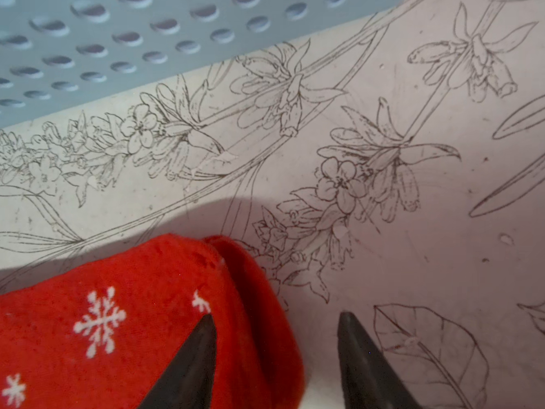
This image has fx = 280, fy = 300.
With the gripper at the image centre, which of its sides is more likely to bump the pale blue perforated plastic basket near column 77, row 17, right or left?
left
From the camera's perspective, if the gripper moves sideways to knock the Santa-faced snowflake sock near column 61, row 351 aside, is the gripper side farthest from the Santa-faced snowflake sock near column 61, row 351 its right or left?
right
